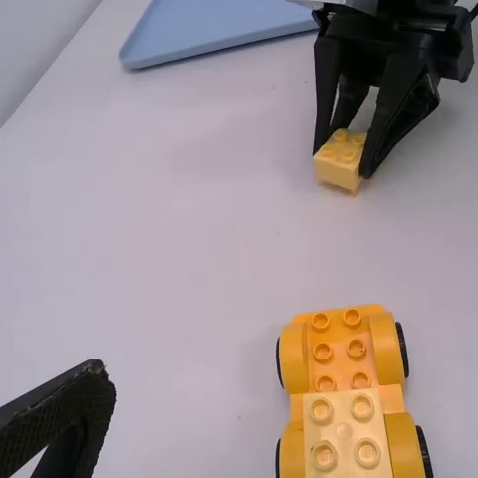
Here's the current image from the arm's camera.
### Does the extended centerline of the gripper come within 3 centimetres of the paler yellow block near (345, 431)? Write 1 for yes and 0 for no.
0

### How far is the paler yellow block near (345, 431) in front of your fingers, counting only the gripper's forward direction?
Approximately 31 millimetres.

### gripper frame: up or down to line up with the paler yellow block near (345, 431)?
Down.

